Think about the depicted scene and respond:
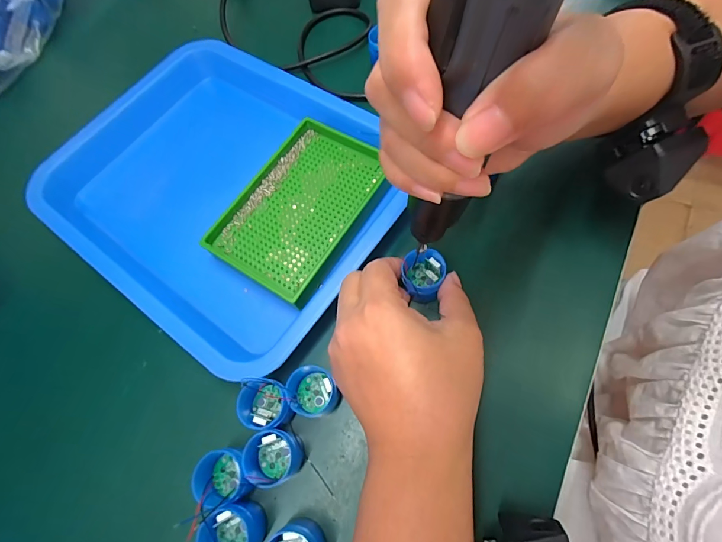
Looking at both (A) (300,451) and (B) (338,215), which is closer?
(A) (300,451)

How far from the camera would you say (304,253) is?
10.68 inches

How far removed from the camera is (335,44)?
42.5cm

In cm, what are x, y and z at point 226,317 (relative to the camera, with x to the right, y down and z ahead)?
(-10.0, 3.5, 27.7)

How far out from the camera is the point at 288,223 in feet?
0.93

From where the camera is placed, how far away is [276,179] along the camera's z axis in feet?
0.98

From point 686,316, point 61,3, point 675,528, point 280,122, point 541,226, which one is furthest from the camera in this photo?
point 61,3

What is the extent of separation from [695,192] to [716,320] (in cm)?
121.4

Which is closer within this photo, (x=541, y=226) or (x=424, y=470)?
(x=424, y=470)

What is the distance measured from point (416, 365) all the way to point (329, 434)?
9.5cm

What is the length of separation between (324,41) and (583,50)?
38.3 centimetres

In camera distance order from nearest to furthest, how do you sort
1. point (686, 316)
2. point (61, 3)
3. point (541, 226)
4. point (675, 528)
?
point (675, 528)
point (686, 316)
point (541, 226)
point (61, 3)

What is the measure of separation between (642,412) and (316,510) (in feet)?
0.67

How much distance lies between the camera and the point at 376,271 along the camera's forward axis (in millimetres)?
212

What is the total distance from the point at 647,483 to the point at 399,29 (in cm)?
23.3

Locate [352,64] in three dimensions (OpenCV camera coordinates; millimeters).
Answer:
(-8, -204, 366)

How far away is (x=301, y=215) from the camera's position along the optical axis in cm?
28.5

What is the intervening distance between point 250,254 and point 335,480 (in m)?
0.16

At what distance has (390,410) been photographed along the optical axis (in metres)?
0.19

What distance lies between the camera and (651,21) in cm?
18.9

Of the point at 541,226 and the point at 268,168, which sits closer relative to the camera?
the point at 541,226

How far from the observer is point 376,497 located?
0.581 ft

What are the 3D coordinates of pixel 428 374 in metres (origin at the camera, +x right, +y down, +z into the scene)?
(0.033, 0.051, 0.181)
